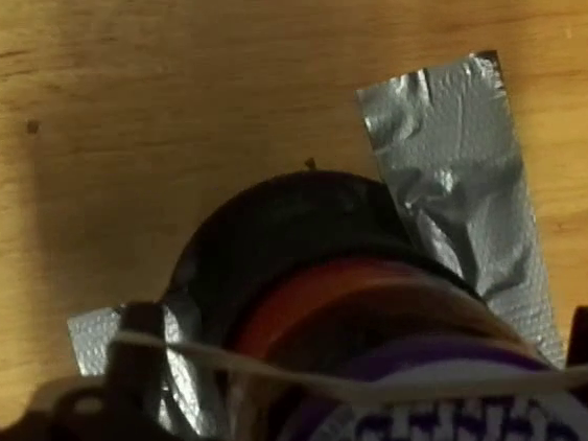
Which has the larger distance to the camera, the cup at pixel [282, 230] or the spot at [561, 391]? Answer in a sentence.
The cup at pixel [282, 230] is further.
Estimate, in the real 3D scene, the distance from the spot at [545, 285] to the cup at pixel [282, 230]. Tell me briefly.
11 centimeters
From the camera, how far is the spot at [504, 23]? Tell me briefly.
Depth: 26 centimeters.
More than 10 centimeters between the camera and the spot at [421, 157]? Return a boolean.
true
